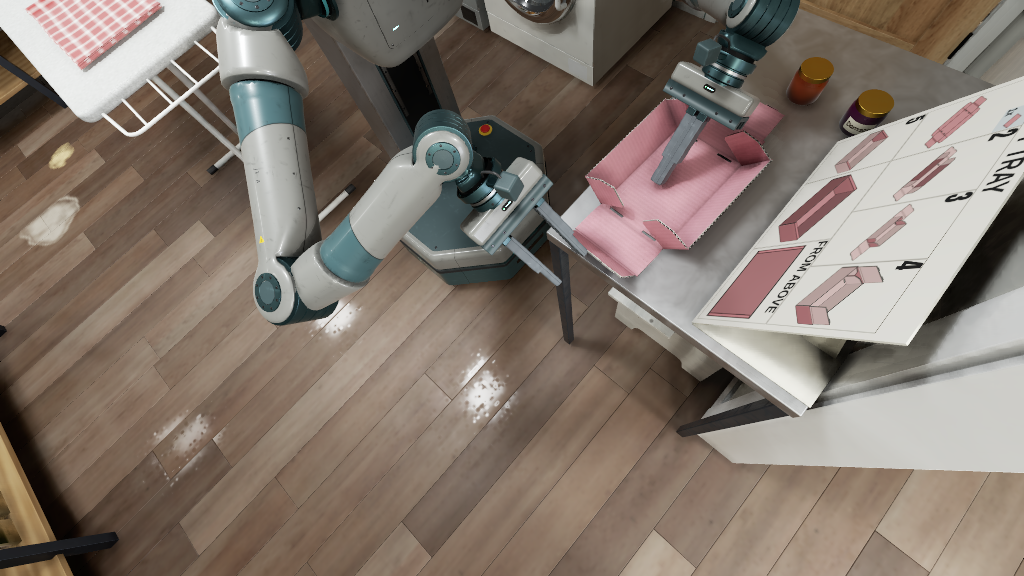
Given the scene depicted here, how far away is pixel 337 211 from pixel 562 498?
1.392m

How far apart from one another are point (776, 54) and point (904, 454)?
717mm

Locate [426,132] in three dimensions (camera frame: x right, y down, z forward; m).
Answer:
(-0.097, -0.177, 0.501)

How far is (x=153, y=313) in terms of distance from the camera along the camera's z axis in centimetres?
178.9

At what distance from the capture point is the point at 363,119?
2000 mm

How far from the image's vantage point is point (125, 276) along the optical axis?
1878mm

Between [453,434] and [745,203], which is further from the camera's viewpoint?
[453,434]

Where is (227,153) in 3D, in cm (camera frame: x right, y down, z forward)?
(-130.0, -61.5, 201.4)

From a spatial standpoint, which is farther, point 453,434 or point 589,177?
point 453,434

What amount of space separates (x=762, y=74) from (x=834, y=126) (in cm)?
16.3

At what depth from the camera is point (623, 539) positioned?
126.8 centimetres

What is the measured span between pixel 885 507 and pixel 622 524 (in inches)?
27.91

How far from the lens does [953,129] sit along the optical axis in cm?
55.3

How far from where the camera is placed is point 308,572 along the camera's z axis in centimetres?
135.9

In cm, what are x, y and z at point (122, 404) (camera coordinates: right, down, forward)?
(-146.8, 43.9, 166.1)

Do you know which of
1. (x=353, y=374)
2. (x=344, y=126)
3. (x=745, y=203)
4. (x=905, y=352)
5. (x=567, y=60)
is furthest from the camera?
(x=344, y=126)

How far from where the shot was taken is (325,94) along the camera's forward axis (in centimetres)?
209.2

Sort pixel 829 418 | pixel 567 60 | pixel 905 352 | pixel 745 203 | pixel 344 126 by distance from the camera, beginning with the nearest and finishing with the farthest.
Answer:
pixel 905 352 → pixel 829 418 → pixel 745 203 → pixel 567 60 → pixel 344 126

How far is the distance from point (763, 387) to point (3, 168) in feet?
11.294

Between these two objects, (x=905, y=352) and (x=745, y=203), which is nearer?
(x=905, y=352)

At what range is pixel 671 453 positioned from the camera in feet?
4.360

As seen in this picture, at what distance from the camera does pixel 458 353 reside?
60.59 inches

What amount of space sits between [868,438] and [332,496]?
143.0 centimetres
